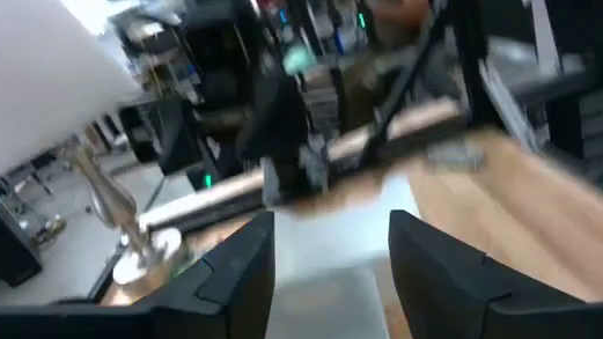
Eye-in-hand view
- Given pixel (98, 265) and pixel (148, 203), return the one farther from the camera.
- Pixel (148, 203) is more distant.
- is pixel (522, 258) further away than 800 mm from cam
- No.
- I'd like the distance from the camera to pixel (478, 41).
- It's 596 mm away.
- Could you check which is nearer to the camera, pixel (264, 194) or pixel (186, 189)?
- Pixel (264, 194) is in front.
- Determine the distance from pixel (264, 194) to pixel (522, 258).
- I'd say 440 mm.
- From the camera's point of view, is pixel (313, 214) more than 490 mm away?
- Yes.
